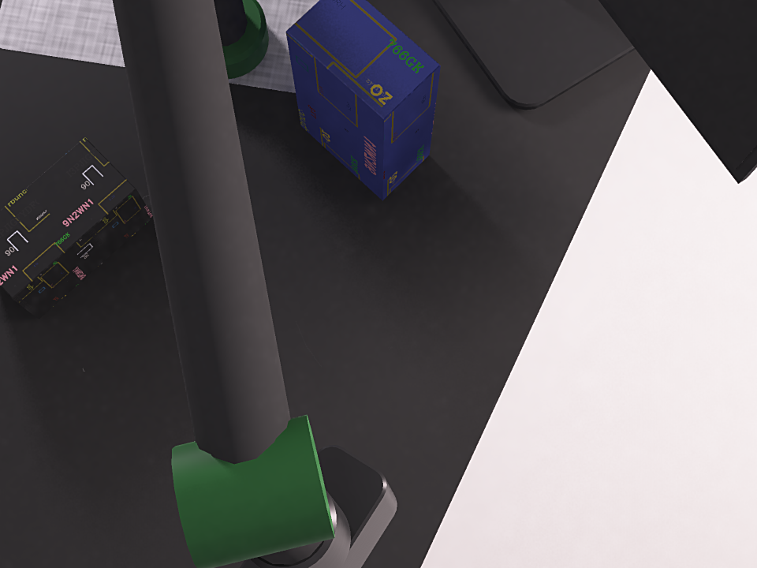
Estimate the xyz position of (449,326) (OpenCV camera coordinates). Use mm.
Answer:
(58, 35, 934)

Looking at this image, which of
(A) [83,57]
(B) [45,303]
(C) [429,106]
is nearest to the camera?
(C) [429,106]

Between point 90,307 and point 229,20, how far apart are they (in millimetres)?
262

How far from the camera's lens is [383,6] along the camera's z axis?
100.7 cm

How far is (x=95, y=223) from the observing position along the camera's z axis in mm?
880

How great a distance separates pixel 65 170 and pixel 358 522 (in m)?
0.416

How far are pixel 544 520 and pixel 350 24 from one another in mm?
1152

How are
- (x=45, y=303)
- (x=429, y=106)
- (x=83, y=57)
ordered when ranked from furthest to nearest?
(x=83, y=57), (x=45, y=303), (x=429, y=106)

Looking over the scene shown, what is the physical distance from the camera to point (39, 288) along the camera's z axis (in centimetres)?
88.8

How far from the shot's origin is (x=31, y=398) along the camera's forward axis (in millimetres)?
918

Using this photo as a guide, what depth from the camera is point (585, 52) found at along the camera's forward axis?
38.79 inches

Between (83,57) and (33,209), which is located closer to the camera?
(33,209)

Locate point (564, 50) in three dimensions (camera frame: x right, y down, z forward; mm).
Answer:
(161, -203, 986)

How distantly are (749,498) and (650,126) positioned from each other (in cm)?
64.0

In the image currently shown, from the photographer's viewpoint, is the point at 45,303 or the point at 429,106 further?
the point at 45,303

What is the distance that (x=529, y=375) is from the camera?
183.7 cm

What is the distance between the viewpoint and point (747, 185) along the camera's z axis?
1920 millimetres

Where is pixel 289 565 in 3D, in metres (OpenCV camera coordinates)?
(-0.045, 0.141, 0.569)

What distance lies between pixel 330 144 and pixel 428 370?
0.205 metres

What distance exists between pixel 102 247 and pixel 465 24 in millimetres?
366

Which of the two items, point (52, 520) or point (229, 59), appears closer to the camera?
point (52, 520)

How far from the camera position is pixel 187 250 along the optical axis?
1.605 ft

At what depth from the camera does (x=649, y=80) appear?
77.51 inches
